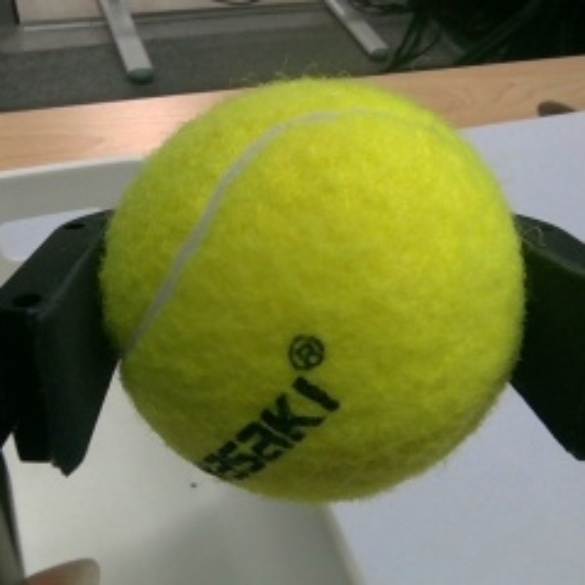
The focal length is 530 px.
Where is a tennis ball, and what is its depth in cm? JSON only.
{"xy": [313, 271], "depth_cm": 6.9}
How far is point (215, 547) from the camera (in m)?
0.208
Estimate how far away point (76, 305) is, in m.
0.083
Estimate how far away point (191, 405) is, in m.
0.080
